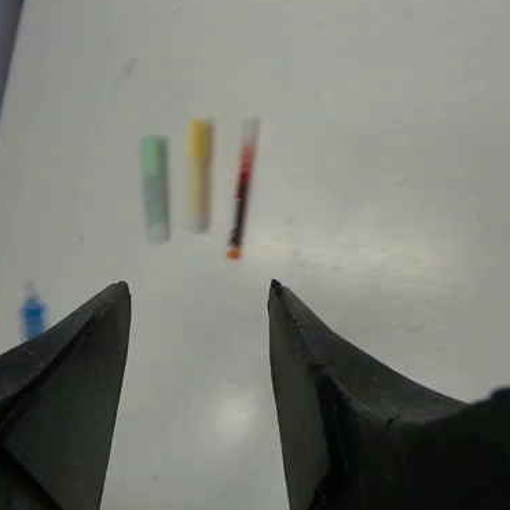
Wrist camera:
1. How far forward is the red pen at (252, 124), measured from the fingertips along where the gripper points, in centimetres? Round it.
about 35 cm
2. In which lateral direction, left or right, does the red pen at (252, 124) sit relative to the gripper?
right
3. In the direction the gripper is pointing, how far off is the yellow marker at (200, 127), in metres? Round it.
about 0.36 m
